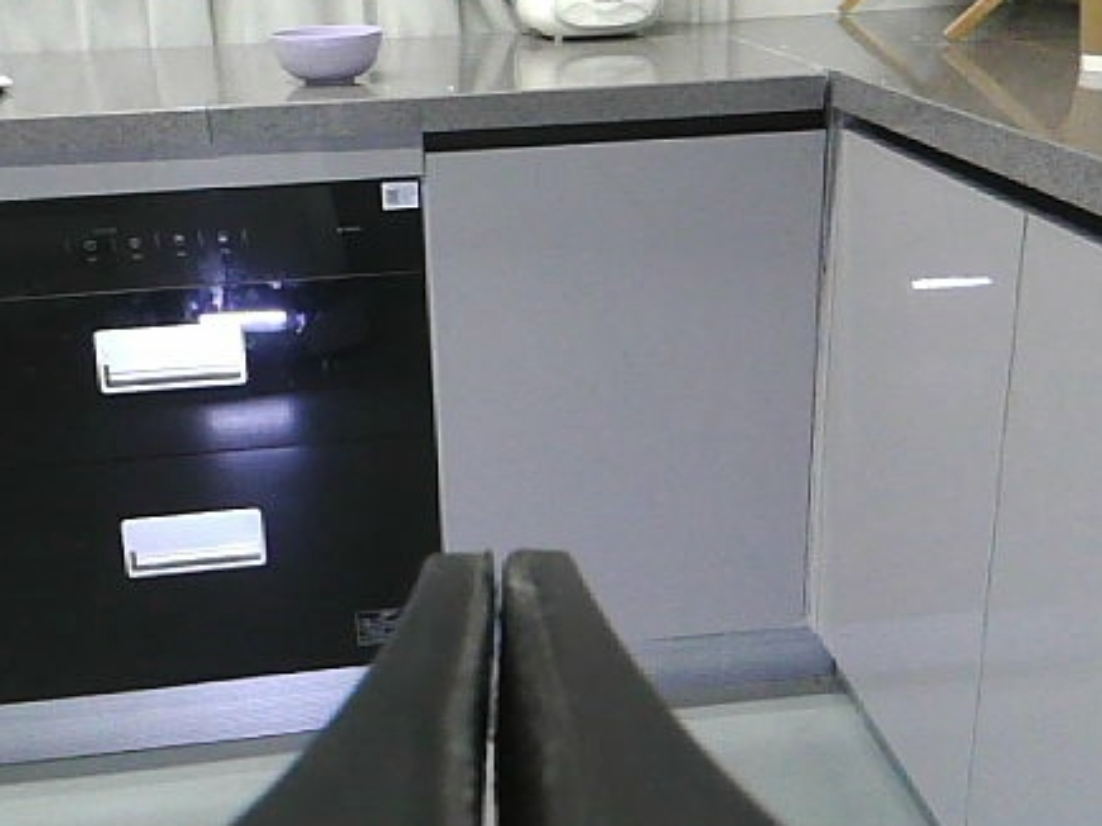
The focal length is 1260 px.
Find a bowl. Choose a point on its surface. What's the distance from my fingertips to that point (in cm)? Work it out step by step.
Where the fingertips would meet: pixel (500, 646), depth ≈ 12.0 cm
Bowl: pixel (317, 51), depth ≈ 142.3 cm
Forward = object depth - fingertip depth = 142.3 - 12.0 = 130.3 cm
Right of the fingertips ≈ -20.4 cm
Down from the fingertips ≈ -34.3 cm
Total distance = √(forward² + right² + down²) = √(130.3² + (-20.4)² + (-34.3)²) = 136.3 cm
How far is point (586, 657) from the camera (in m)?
0.096
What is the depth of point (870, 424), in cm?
137.6
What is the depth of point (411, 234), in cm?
142.3
